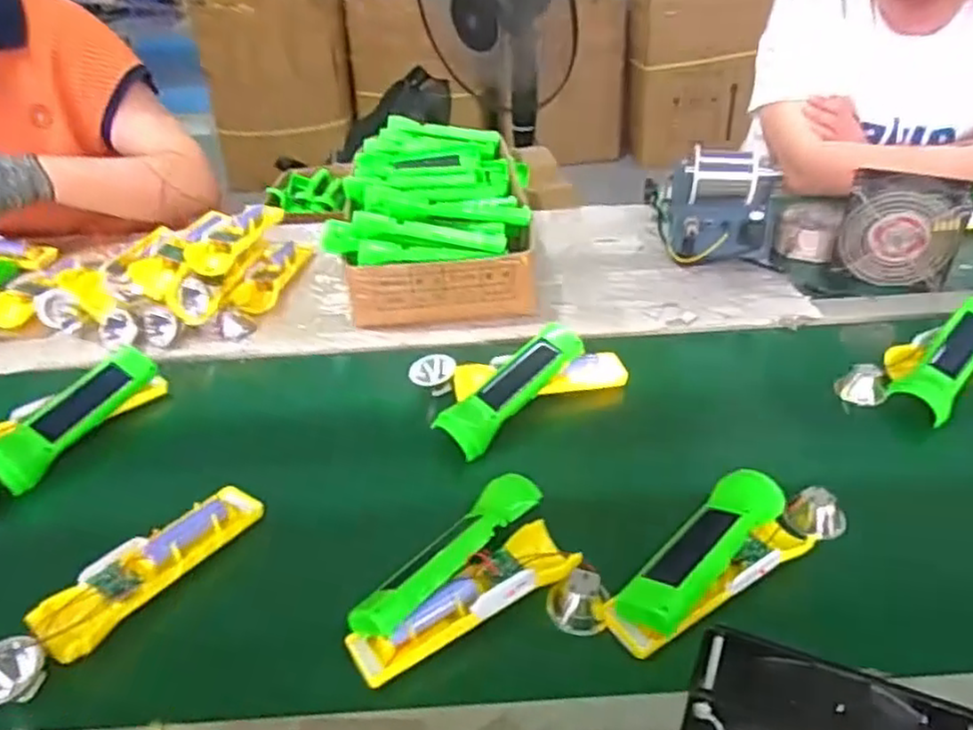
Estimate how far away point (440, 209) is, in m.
0.861
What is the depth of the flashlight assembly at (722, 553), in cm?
49.4
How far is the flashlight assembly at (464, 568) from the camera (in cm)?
48.1
